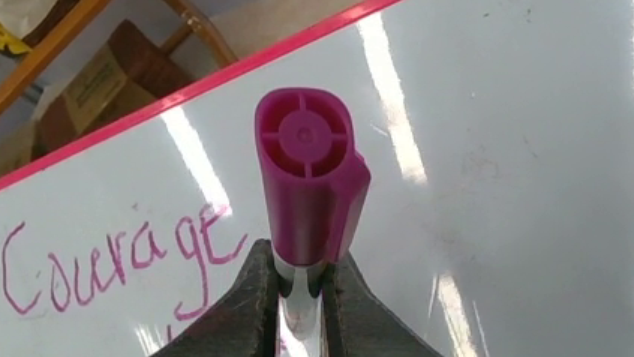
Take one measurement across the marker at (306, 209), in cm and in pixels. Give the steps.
Actual size: about 1.4 cm
Opposite edges: (269, 215), (363, 200)
Size in pixels = sqrt((363 - 269)^2 + (215 - 200)^2) = 95 px
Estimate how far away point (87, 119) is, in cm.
56.6
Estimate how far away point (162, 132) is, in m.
0.26
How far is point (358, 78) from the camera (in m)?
0.22
